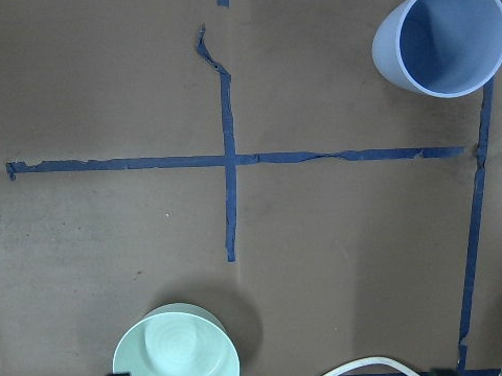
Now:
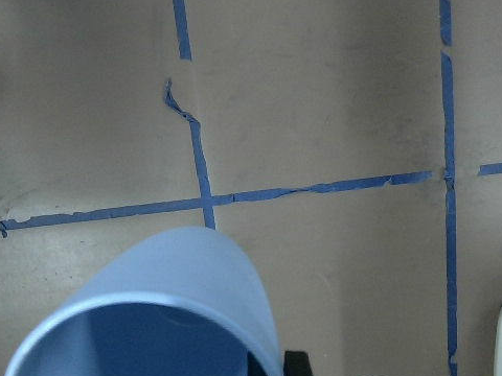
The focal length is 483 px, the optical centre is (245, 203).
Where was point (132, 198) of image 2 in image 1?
[151, 150]
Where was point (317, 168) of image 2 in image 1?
[348, 134]
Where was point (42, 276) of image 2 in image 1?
[49, 225]
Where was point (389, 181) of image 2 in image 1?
[420, 153]
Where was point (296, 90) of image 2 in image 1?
[335, 49]
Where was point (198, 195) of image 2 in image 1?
[221, 152]
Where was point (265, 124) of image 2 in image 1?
[298, 83]
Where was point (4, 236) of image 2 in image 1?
[12, 179]
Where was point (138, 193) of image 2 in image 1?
[159, 145]
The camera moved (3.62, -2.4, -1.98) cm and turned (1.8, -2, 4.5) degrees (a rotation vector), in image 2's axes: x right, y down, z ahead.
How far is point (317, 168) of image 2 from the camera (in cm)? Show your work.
Match in image 1: (348, 134)
Lens distortion: small
Corrected for the turn = (348, 134) rotated by (-1.8, 2, -4.5) degrees = (360, 140)
Parallax in x = 360 − 317 = 43 px
Pixels from centre = 360 − 245 = 115 px
Depth = (focal length × move right − pixels from centre × move ahead) ÷ parallax = (483 × 3.62 − 115 × (-1.98)) ÷ 43 = (1748.46 − (-227.7)) ÷ 43 = 1976.16 ÷ 43 = 46.0 cm
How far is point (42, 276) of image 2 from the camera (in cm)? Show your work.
Match in image 1: (49, 225)
Lens distortion: small
Corrected for the turn = (49, 225) rotated by (-1.8, 2, -4.5) degrees = (71, 254)
Parallax in x = 71 − 42 = 29 px
Pixels from centre = 71 − 245 = -174 px
Depth = (focal length × move right − pixels from centre × move ahead) ÷ parallax = (483 × 3.62 − (-174) × (-1.98)) ÷ 29 = (1748.46 − 344.52) ÷ 29 = 1403.94 ÷ 29 = 48.4 cm
